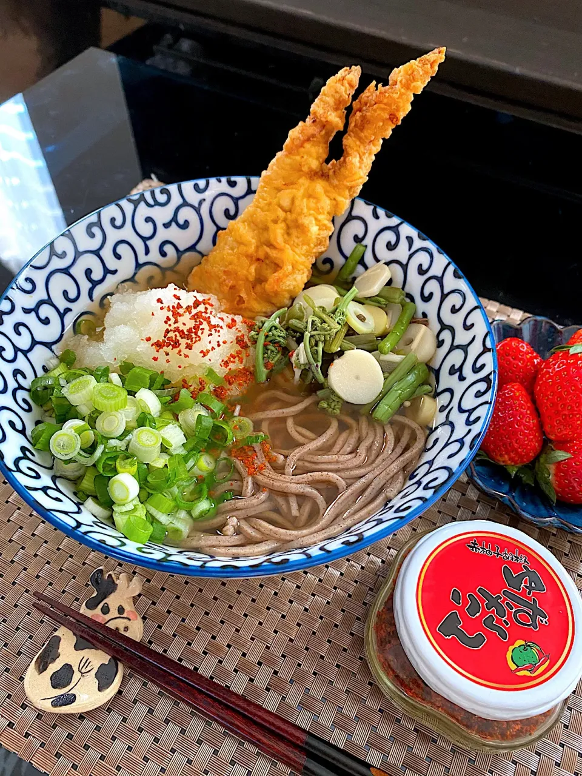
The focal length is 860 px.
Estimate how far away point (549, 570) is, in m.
0.291
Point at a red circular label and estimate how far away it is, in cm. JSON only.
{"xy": [495, 611], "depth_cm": 28.0}
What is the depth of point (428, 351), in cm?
34.0
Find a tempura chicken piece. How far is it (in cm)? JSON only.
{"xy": [307, 193], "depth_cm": 35.6}
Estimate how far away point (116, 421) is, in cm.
29.6
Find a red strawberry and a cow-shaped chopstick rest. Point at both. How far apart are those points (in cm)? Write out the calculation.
Red strawberry: pixel (513, 428), depth ≈ 31.8 cm
Cow-shaped chopstick rest: pixel (77, 657), depth ≈ 28.7 cm
Difference in the image plane ≈ 17.1 cm
Depth difference = 31.8 − 28.7 = 3.1 cm
Straight-line distance = √(difference in the image plane² + depth difference²) = √(17.1² + 3.1²) = 17.4 cm
